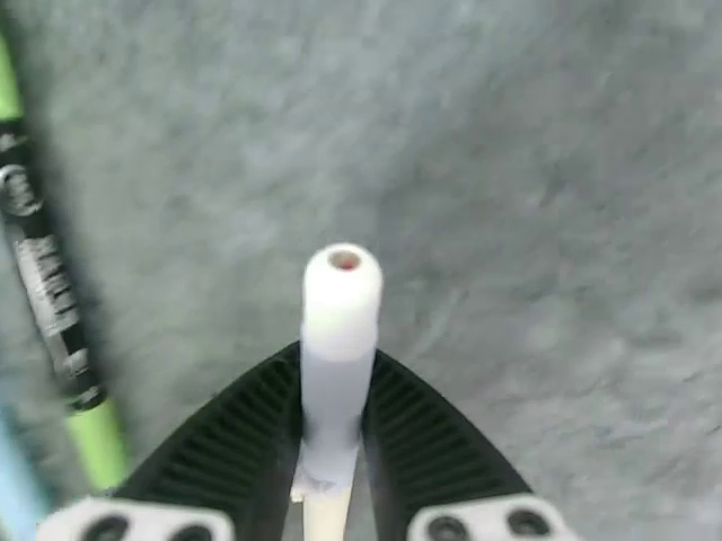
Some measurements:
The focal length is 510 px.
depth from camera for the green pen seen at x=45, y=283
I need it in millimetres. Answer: Close to 138 millimetres.
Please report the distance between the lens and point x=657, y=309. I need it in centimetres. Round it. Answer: Around 17 centimetres.
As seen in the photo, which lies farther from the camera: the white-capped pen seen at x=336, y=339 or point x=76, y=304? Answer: I'd go with point x=76, y=304.
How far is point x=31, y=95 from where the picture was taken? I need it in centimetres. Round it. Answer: Looks like 13 centimetres.
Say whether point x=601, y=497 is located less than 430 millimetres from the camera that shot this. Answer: Yes.
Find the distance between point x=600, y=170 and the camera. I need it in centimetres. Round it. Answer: Close to 15 centimetres.
